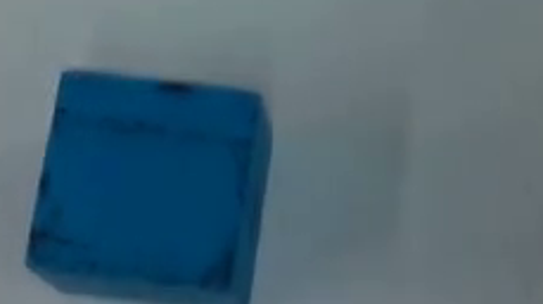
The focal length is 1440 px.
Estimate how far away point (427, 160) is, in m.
0.39
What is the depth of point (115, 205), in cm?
34.2
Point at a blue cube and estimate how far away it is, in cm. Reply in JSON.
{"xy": [152, 179], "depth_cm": 34.3}
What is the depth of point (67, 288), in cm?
36.9
